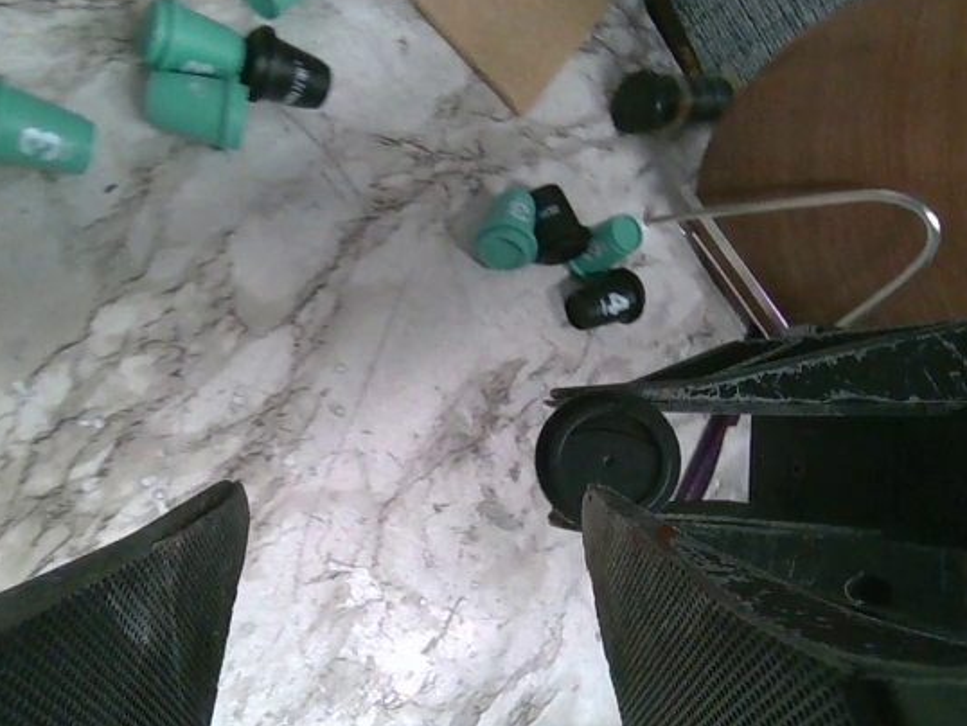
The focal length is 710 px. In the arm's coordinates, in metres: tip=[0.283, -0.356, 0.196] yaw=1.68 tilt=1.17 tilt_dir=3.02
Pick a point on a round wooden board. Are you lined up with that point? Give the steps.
Round wooden board: at (881, 97)
Spot straight below the gripper: (195, 541)
Gap right in the picture ≈ 0.314 m
Gap up in the picture ≈ 0.241 m
Picture right, in the arm's axes = (cos(yaw), sin(yaw)) = (cos(1.68), sin(1.68)) = (-0.109, 0.994)
Picture up, in the arm's axes = (-sin(yaw), cos(yaw)) = (-0.994, -0.109)
Move = gap right × picture right + gap up × picture up = 0.314 × (-0.109, 0.994) + 0.241 × (-0.994, -0.109) = (-0.274, 0.286) m
Goal = tip + move = (0.283, -0.356) + (-0.274, 0.286) = (0.009, -0.070) m
Distance to move = √((-0.274)² + 0.286²) = 0.396 m
Lined up (within 0.02 m)? 0.396 ≥ 0.02, so no
